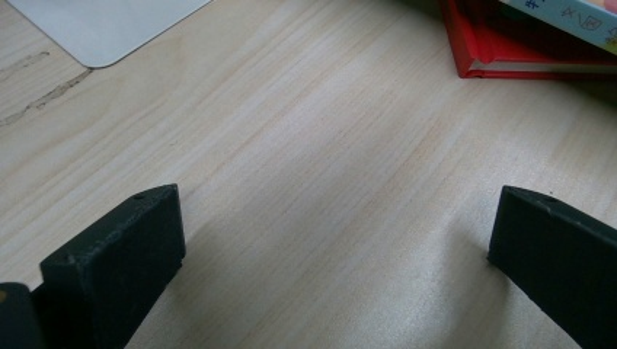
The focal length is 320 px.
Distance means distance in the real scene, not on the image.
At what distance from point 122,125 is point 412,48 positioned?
0.121 meters

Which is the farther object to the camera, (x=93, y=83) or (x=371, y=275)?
(x=93, y=83)

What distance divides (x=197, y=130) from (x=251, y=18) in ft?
0.210

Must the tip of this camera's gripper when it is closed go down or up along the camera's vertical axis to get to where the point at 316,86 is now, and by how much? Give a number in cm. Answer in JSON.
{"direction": "up", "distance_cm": 4.3}

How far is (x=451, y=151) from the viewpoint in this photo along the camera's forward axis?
0.113 m

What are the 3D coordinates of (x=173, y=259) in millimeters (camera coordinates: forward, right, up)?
(77, -33, -21)

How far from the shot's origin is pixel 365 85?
12.7 centimetres

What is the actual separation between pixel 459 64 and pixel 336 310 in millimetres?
108

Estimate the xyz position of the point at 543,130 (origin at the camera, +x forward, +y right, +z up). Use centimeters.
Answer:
(11.7, 8.8, 1.7)

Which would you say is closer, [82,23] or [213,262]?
[213,262]

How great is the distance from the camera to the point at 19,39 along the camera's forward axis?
13.8 centimetres

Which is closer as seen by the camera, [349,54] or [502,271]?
[502,271]

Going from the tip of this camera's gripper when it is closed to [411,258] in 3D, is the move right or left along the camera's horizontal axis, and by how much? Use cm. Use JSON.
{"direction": "right", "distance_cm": 2.2}

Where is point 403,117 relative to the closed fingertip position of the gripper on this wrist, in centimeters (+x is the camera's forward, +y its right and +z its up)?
(0.6, 2.7, 2.9)

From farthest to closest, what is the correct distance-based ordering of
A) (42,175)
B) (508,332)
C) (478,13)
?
1. (478,13)
2. (42,175)
3. (508,332)

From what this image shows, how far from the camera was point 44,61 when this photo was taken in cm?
13.2

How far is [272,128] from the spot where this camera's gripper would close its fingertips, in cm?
3.4

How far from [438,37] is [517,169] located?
0.224 feet

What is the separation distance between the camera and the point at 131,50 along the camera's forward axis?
13.4 centimetres

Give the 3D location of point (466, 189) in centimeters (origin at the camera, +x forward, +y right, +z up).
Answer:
(10.6, 5.3, -0.5)

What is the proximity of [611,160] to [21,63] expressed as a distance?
0.762 ft

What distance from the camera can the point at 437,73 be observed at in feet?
0.426

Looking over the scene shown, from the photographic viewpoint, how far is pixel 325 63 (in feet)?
0.433

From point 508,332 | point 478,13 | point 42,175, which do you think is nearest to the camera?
point 508,332

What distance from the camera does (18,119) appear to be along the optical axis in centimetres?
11.8

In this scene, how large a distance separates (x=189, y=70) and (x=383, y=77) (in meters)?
0.079

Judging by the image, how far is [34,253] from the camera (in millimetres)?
96
